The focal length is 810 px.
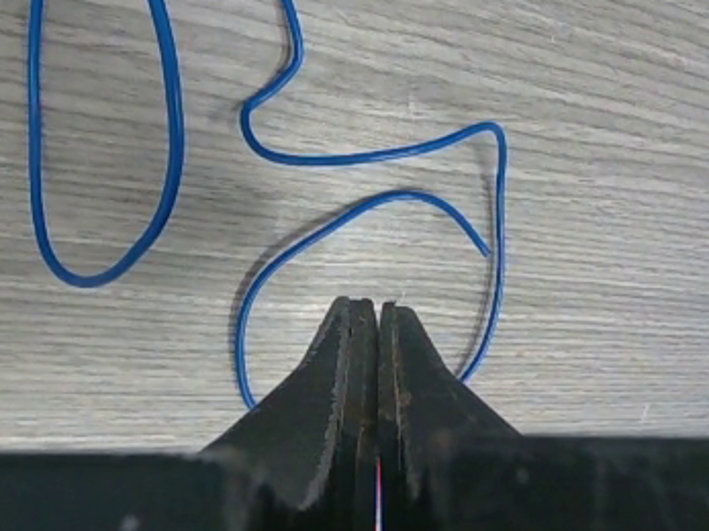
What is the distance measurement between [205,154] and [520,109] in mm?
75

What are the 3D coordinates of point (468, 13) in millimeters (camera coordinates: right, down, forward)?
(25, -55, 172)

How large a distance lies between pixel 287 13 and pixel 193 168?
3.6cm

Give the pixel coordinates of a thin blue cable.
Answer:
(156, 31)

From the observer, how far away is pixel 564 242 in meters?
0.208

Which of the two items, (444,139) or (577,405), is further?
(577,405)

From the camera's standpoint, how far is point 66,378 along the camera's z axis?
164mm

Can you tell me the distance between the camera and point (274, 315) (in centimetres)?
17.9

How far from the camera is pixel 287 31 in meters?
0.157

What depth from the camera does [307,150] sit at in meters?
0.168

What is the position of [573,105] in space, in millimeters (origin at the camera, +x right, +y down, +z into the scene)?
(54, -40, 193)

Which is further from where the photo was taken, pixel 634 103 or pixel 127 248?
pixel 634 103

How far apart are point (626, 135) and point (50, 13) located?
140 mm

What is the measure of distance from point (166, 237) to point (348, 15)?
0.191 ft

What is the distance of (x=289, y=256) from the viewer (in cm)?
17.3

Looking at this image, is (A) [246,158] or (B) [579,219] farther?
(B) [579,219]

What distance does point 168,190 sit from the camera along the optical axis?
0.511ft

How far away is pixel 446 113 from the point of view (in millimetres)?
179
